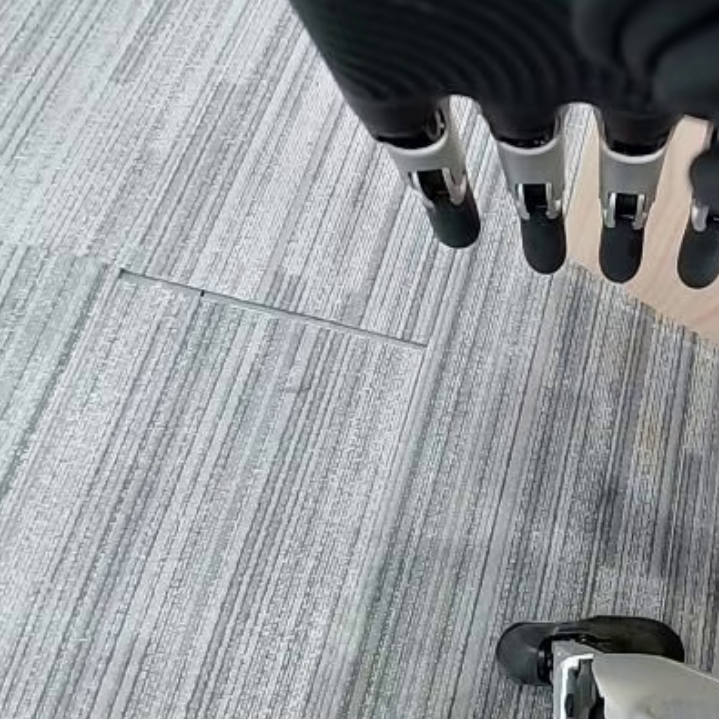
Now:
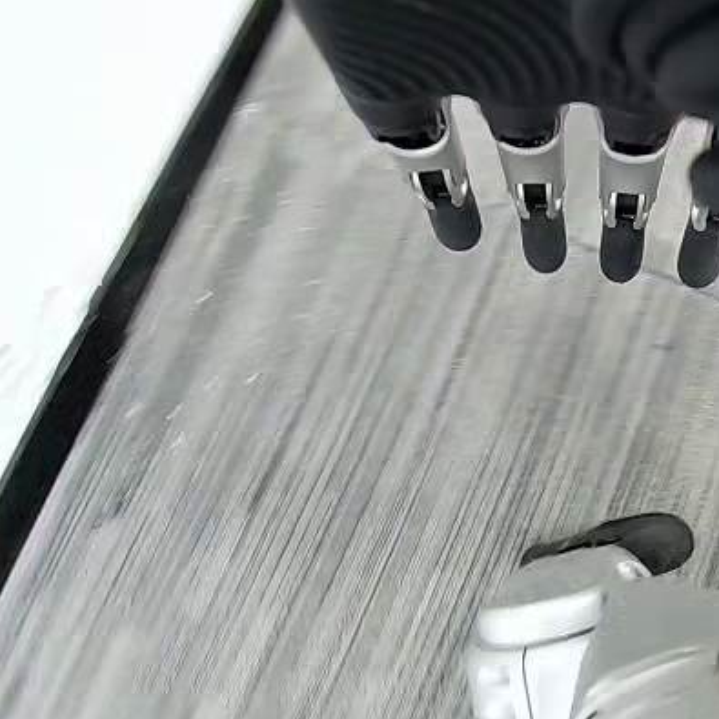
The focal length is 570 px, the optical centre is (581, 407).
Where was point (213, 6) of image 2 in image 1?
out of view
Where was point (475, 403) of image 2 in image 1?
[69, 462]
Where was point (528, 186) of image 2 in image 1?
on the gripper
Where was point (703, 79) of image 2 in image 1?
on the gripper
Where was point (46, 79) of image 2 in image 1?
out of view
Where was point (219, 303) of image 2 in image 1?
out of view
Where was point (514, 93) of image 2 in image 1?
on the gripper
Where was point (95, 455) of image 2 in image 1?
out of view
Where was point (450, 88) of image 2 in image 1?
on the gripper
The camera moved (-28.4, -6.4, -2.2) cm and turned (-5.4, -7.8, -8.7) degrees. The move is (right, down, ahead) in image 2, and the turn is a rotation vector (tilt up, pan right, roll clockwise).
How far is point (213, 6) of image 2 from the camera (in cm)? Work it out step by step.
Match in image 1: out of view, so can't triangulate
Estimated depth ≈ 63.8 cm
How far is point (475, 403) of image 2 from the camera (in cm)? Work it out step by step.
Match in image 1: (69, 462)
Lens distortion: small
Corrected for the turn = (69, 462) rotated by (5.4, 7.8, 8.7) degrees = (196, 341)
Shift in x = 196 - 475 = -279 px
Pixels from centre = 196 - 581 = -385 px
Depth = (focal length * move right - pixels from centre * move ahead) / shift = (570 * (-28.4) - (-385) * (-2.2)) / (-279) = (-16188 - 847) / (-279) = -17035 / (-279) = 61.1 cm
